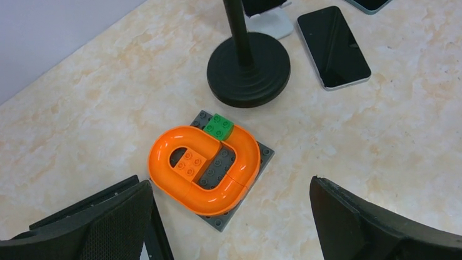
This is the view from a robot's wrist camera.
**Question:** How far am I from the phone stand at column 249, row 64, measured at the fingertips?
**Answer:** 232 millimetres

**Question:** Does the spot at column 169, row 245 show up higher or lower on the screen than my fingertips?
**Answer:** lower

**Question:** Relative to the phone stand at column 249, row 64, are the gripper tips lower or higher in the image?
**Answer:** lower

